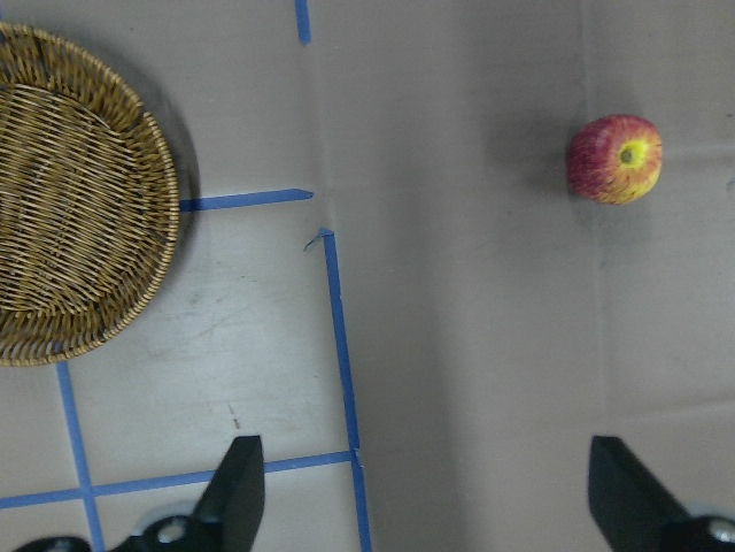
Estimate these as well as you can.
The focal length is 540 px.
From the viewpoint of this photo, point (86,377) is 45.3 centimeters away.
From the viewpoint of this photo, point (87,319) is 42.5 centimeters away.
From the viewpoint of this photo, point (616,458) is 12.6 centimeters away.
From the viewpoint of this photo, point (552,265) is 48.0 centimeters away.
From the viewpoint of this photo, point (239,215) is 44.4 centimeters away.
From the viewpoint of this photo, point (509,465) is 50.7 centimeters away.
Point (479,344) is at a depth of 48.4 centimeters.
